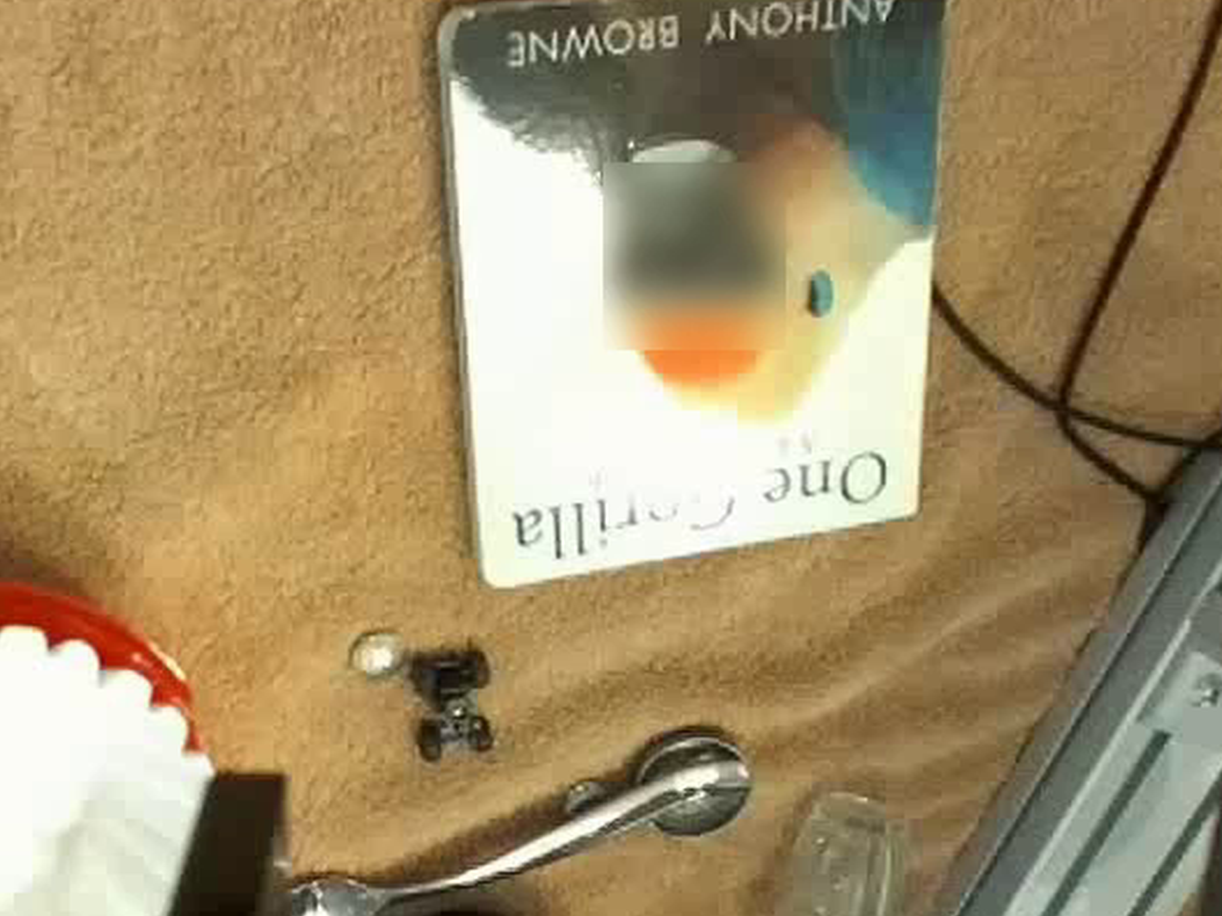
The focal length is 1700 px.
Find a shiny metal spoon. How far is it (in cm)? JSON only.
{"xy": [696, 782], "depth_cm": 62.3}
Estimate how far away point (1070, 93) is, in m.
0.556
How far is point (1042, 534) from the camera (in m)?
0.629
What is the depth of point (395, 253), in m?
0.522
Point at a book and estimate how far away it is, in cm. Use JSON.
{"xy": [687, 121], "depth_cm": 51.7}
